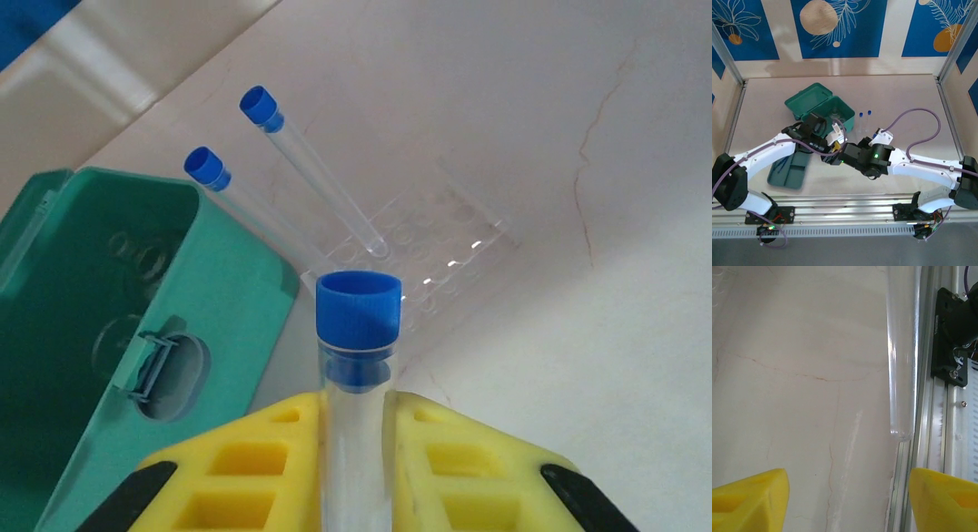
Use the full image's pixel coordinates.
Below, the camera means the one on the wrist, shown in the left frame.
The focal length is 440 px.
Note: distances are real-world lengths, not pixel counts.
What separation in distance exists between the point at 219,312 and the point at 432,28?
1.081 ft

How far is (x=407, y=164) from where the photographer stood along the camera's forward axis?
14.21 inches

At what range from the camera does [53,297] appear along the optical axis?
0.328 metres

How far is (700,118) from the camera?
0.279 meters

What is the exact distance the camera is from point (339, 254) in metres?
0.352

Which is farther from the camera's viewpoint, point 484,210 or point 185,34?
point 185,34

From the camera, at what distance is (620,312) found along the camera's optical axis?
10.00 inches

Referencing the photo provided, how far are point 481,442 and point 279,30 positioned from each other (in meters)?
0.555

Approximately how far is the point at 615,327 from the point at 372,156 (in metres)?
0.228

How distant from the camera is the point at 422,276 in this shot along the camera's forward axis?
12.35 inches

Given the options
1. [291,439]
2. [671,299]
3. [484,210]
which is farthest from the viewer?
[484,210]

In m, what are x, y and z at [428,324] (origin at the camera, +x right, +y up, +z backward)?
(0.051, -0.041, -0.299)

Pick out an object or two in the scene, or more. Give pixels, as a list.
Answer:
- clear well plate [452,237]

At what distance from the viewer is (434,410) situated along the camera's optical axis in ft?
0.274

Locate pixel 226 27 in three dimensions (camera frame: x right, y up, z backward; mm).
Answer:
(-160, 301, -546)

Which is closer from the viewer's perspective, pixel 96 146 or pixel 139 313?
pixel 139 313

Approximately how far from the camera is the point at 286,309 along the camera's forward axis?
1.120ft

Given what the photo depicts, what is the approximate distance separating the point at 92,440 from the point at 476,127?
33.0 centimetres
